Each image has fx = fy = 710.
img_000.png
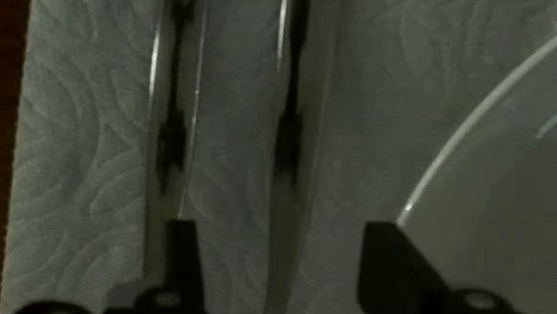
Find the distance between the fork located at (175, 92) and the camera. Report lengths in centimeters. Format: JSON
{"answer_cm": 19.7}
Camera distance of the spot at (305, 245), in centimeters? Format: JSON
{"answer_cm": 22.8}
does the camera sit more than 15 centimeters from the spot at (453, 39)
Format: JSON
{"answer": true}
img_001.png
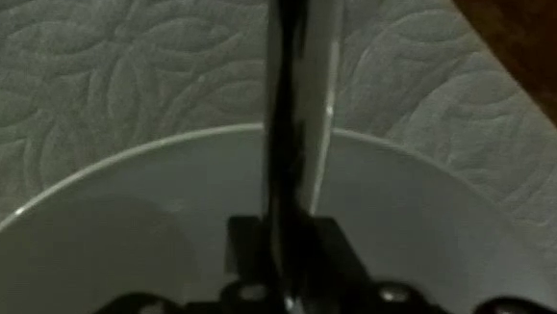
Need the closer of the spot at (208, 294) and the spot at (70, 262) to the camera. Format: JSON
{"answer": "spot at (70, 262)"}
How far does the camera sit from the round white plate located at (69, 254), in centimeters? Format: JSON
{"answer_cm": 18.7}
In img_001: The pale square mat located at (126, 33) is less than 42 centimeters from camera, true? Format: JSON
{"answer": true}
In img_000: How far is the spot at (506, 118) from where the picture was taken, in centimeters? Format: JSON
{"answer_cm": 20.5}
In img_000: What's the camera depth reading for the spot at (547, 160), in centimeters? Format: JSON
{"answer_cm": 22.8}
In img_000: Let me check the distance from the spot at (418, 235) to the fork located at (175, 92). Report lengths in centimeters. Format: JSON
{"answer_cm": 7.9}
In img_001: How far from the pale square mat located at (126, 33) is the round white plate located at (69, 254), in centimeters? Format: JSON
{"answer_cm": 6.4}
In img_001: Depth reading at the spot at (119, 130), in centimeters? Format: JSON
{"answer_cm": 20.1}
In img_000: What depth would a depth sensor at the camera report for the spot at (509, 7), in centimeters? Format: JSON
{"answer_cm": 21.4}
